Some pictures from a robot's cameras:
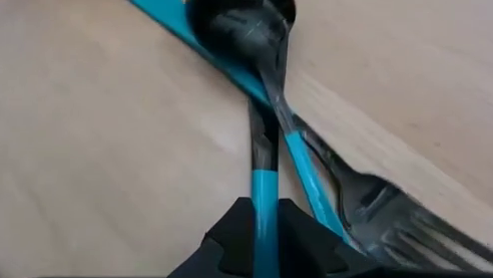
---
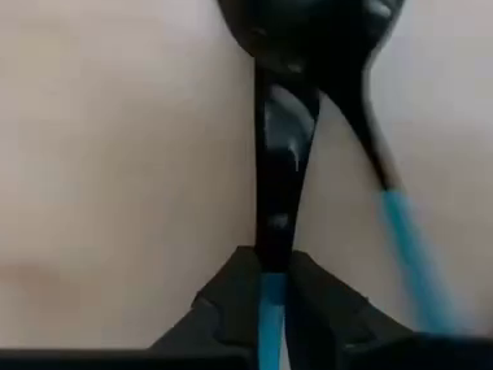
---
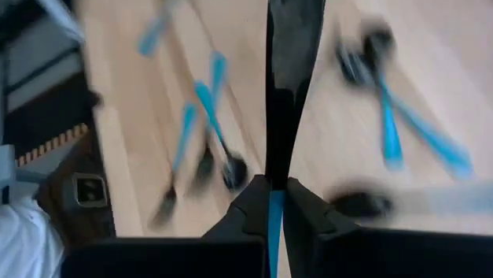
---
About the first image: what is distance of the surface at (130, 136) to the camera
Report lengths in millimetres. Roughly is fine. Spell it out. eighty-nine millimetres
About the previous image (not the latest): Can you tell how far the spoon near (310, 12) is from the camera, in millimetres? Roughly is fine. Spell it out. ninety-three millimetres
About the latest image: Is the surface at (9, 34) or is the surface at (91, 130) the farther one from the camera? the surface at (9, 34)
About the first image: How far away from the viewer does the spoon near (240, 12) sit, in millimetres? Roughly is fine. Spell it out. ninety-one millimetres
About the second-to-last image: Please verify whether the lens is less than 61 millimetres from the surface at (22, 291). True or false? false
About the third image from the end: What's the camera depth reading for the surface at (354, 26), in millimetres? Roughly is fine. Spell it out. one hundred four millimetres
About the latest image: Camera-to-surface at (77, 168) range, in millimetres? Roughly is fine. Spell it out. three hundred sixty-four millimetres
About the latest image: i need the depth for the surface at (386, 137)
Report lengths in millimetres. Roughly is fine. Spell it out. two hundred sixty-seven millimetres
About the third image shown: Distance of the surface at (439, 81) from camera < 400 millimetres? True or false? true
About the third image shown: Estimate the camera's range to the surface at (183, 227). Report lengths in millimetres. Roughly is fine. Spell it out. three hundred twenty-two millimetres
